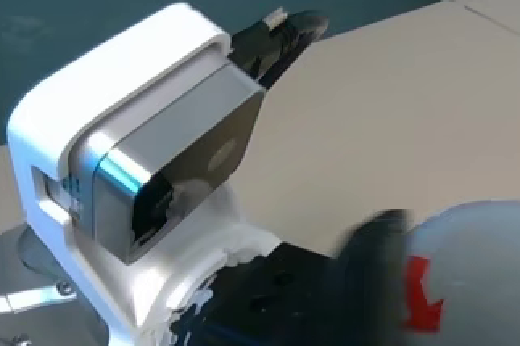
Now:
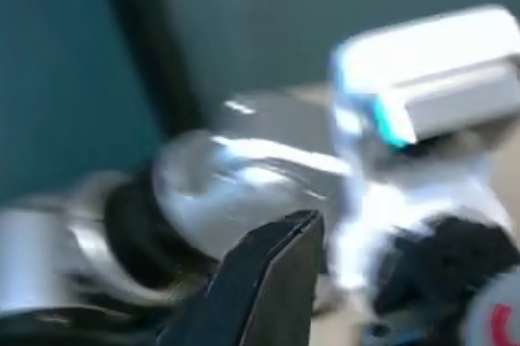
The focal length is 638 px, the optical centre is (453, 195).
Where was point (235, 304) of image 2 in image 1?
on the gripper
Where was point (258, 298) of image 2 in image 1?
on the gripper
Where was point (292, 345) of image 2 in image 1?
on the gripper
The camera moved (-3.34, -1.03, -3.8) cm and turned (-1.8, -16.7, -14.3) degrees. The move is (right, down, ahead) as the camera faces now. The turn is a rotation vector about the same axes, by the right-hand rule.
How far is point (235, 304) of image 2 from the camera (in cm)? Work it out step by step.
Match in image 1: it moves with the camera, so can't triangulate
Depth ≈ 8.8 cm
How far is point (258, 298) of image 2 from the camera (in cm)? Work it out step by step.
Match in image 1: it moves with the camera, so can't triangulate
Depth ≈ 8.9 cm
